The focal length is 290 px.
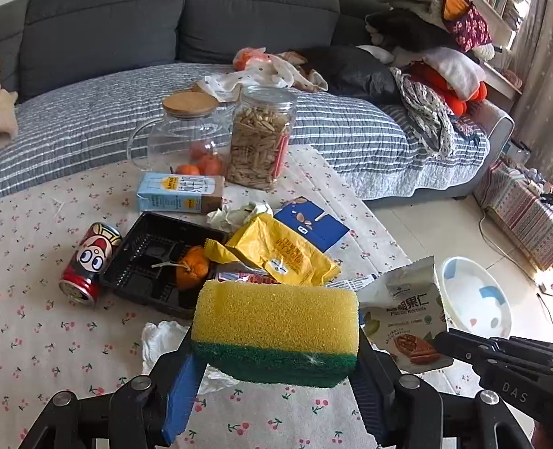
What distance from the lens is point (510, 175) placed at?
3.608 ft

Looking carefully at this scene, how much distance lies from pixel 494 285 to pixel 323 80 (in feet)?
2.186

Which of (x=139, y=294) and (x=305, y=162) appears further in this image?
(x=305, y=162)

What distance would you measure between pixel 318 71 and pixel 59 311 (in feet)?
2.766

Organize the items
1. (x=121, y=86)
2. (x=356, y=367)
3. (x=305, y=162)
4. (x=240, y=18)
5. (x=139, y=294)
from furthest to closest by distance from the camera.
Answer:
(x=240, y=18) > (x=121, y=86) > (x=305, y=162) > (x=139, y=294) > (x=356, y=367)

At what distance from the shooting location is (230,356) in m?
0.085

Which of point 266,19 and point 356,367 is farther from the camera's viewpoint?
point 266,19

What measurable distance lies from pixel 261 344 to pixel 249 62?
2.643 feet

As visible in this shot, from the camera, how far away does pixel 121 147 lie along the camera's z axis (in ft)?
1.447

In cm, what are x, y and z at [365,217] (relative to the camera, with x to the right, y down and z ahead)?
(14.8, -1.3, 46.0)

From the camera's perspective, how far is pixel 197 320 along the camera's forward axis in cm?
9.1

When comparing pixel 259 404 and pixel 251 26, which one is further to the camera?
pixel 251 26

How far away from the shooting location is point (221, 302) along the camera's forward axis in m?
0.094

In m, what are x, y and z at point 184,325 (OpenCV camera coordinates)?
(-0.092, 0.098, 0.259)

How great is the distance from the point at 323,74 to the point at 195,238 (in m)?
0.662

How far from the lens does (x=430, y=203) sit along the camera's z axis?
3.784 ft

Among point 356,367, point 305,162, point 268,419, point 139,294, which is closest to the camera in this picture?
point 356,367

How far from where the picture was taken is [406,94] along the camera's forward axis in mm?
786

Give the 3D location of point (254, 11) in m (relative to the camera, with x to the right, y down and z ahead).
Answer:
(-0.074, -0.741, 0.780)

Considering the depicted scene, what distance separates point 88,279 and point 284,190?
1.037ft

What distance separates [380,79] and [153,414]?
0.938 m

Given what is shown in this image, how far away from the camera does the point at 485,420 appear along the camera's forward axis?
0.045 meters

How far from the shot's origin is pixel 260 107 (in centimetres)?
36.7
